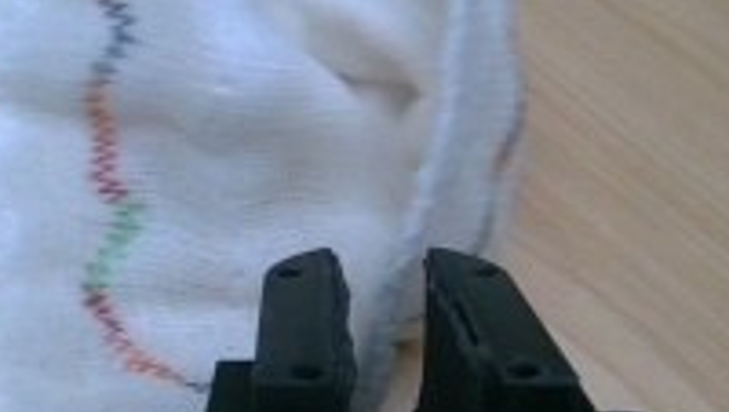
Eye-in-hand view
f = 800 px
Question: Camera-wise, the spot at pixel (581, 82) or the cloth at (184, 151), which is closer?
Answer: Closer: the cloth at (184, 151)

Question: Camera-wise, the spot at pixel (216, 253) or the spot at pixel (588, 16), which is closer?
Answer: Closer: the spot at pixel (216, 253)

Question: Camera-wise, the spot at pixel (683, 220) or the spot at pixel (158, 340), which is closer?
Answer: Closer: the spot at pixel (158, 340)

Question: Camera distance of the spot at pixel (27, 30)? (Unit: inches)
Answer: I'd say 4.4 inches.

Question: Checking: how far is the spot at pixel (202, 1) from my camera right now? (Unit: inches)
Answer: About 4.5 inches.

Question: If you stretched a string from the spot at pixel (683, 220) straight to the cloth at (184, 151), how long would it be? (Unit: inches)
Answer: I'd say 4.6 inches.

Question: Any idea how far the spot at pixel (158, 340) is from the spot at pixel (27, 30)? (Unit: inches)
Answer: The distance is about 1.9 inches.

Question: How far is the spot at pixel (216, 253) from the spot at pixel (581, 82)? (Unit: inches)
Answer: That's roughly 4.6 inches.

